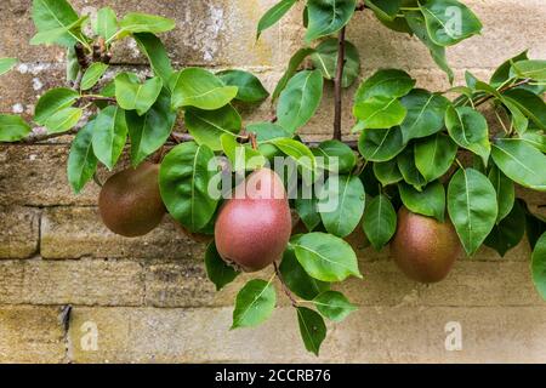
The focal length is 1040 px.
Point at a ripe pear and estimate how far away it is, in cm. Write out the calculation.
Pixel: (254, 222)
Opposite edges: (240, 268), (271, 170)
Span in the image = sqrt((271 - 240)^2 + (268 - 170)^2) = 103 px
Actual span ≈ 8.9 cm
Depth = focal length * actual span / span in the image = 1040 * 8.9 / 103 = 89.9 cm
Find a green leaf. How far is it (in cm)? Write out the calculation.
Pixel: (188, 184)
Opposite edges: (185, 143), (193, 230)
Span in the image = sqrt((193 - 185)^2 + (230 - 143)^2) = 87 px
Actual span ≈ 7.9 cm
Depth = focal length * actual span / span in the image = 1040 * 7.9 / 87 = 94.4 cm
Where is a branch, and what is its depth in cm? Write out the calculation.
Pixel: (339, 85)
Opposite edges: (336, 140), (343, 27)
Span in the image = sqrt((343 - 336)^2 + (140 - 27)^2) = 113 px
Actual span ≈ 11.7 cm
Depth = focal length * actual span / span in the image = 1040 * 11.7 / 113 = 107.7 cm
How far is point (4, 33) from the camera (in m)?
1.100
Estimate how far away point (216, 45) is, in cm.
110.9
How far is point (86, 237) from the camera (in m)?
1.091
